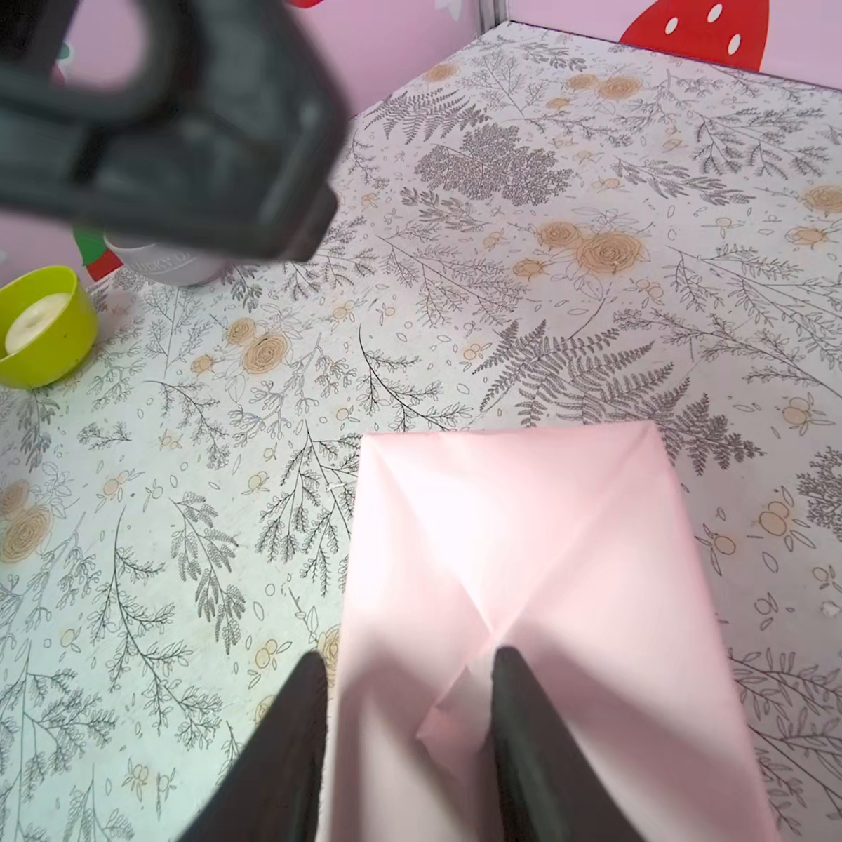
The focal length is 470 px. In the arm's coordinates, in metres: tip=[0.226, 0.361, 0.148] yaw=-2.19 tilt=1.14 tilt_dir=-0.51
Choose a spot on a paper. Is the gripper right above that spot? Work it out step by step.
Paper: pixel (522, 539)
Spot straight below the gripper: (407, 681)
Offset right in the picture ≈ 0.027 m
Offset up in the picture ≈ 0.026 m
Picture right, in the arm's axes = (cos(yaw), sin(yaw)) = (cos(-2.19), sin(-2.19)) = (-0.580, -0.814)
Picture up, in the arm's axes = (-sin(yaw), cos(yaw)) = (0.814, -0.580)
Move = offset right × picture right + offset up × picture up = 0.027 × (-0.580, -0.814) + 0.026 × (0.814, -0.580) = (0.006, -0.037) m
Goal = tip + move = (0.226, 0.361) + (0.006, -0.037) = (0.232, 0.324) m
Distance to move = √(0.006² + (-0.037)²) = 0.037 m
Lined up (within 0.02 m)? 0.037 ≥ 0.02, so no
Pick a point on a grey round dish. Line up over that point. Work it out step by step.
Grey round dish: pixel (171, 264)
Spot straight below the gripper: (407, 681)
Offset right in the picture ≈ -0.221 m
Offset up in the picture ≈ 0.314 m
Picture right, in the arm's axes = (cos(yaw), sin(yaw)) = (cos(-2.19), sin(-2.19)) = (-0.580, -0.814)
Picture up, in the arm's axes = (-sin(yaw), cos(yaw)) = (0.814, -0.580)
Move = offset right × picture right + offset up × picture up = -0.221 × (-0.580, -0.814) + 0.314 × (0.814, -0.580) = (0.384, -0.002) m
Goal = tip + move = (0.226, 0.361) + (0.384, -0.002) = (0.610, 0.359) m
Distance to move = √(0.384² + (-0.002)²) = 0.384 m
Already lined up (within 0.02 m)? 0.384 ≥ 0.02, so no
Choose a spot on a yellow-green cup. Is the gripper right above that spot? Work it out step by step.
Yellow-green cup: pixel (49, 358)
Spot straight below the gripper: (407, 681)
Offset right in the picture ≈ -0.323 m
Offset up in the picture ≈ 0.252 m
Picture right, in the arm's axes = (cos(yaw), sin(yaw)) = (cos(-2.19), sin(-2.19)) = (-0.580, -0.814)
Picture up, in the arm's axes = (-sin(yaw), cos(yaw)) = (0.814, -0.580)
Move = offset right × picture right + offset up × picture up = -0.323 × (-0.580, -0.814) + 0.252 × (0.814, -0.580) = (0.392, 0.117) m
Goal = tip + move = (0.226, 0.361) + (0.392, 0.117) = (0.618, 0.478) m
Distance to move = √(0.392² + 0.117²) = 0.409 m
Lined up (within 0.02 m)? 0.409 ≥ 0.02, so no
